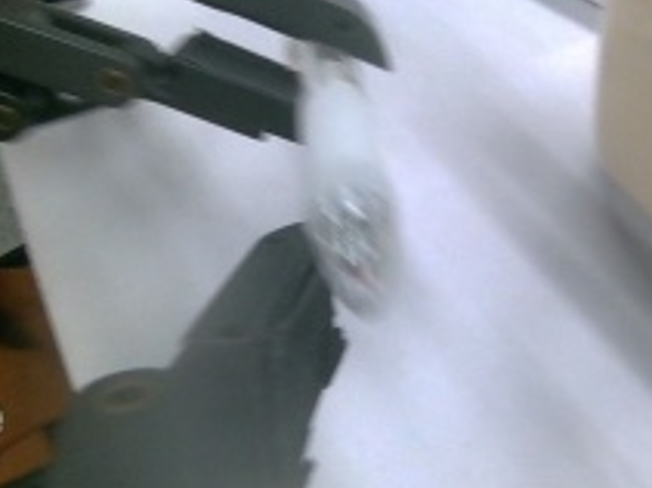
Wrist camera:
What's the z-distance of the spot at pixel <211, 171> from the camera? 8.5in
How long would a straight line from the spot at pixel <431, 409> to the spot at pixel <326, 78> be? 3.3in
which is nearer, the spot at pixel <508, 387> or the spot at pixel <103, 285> the spot at pixel <508, 387>
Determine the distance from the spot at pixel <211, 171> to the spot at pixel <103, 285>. 1.8in
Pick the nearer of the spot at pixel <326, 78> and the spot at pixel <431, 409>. the spot at pixel <326, 78>
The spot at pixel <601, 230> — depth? 6.7in
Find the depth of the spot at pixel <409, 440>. 6.4in
